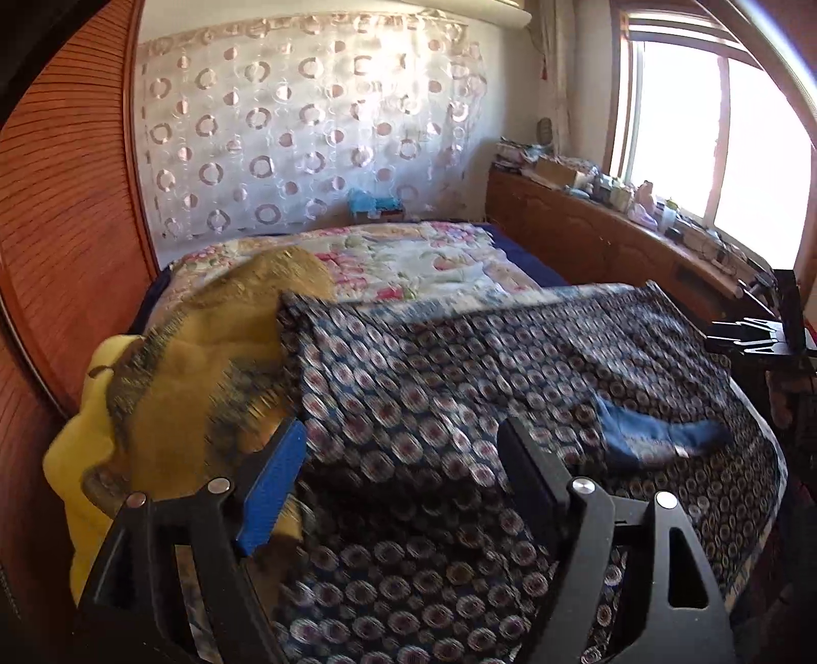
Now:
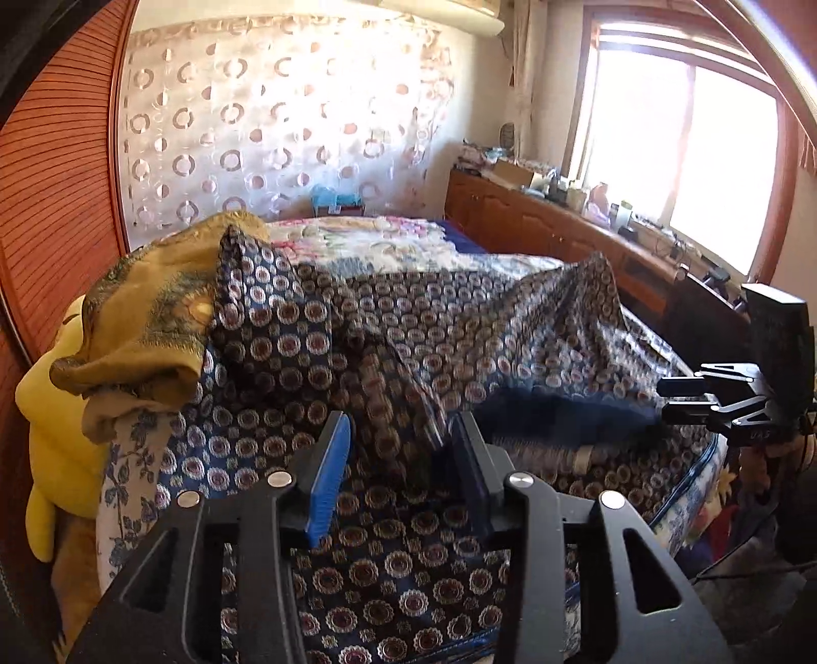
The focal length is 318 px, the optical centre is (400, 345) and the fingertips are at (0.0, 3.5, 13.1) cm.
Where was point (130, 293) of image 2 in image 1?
[170, 402]
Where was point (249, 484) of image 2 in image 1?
[373, 634]
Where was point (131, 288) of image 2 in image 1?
[170, 391]
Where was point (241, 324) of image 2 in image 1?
[342, 449]
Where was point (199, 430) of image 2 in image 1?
[303, 585]
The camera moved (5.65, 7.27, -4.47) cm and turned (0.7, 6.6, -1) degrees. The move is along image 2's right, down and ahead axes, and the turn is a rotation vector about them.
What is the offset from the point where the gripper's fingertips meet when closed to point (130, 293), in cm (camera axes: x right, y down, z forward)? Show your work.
Match in image 1: (170, 402)
Lens distortion: too large to triangulate
Estimated depth: about 18.2 cm
Right of the camera: about -21.6 cm
Down from the camera: about -4.1 cm
From the fingertips = (right, down, depth) - fingertips = (-21.6, -4.1, 18.2) - (0.0, 3.5, 13.1) = (-21.6, -7.6, 5.1) cm
Is that point where the fingertips would close? no
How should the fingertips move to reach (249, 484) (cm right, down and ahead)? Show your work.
Match in image 1: (373, 634)
Lens distortion: too large to triangulate
Estimated depth: about 15.3 cm
Right of the camera: about -8.6 cm
Down from the camera: about 7.9 cm
From the fingertips = (right, down, depth) - fingertips = (-8.6, 7.9, 15.3) - (0.0, 3.5, 13.1) = (-8.6, 4.4, 2.2) cm
Is that point where the fingertips would close? no
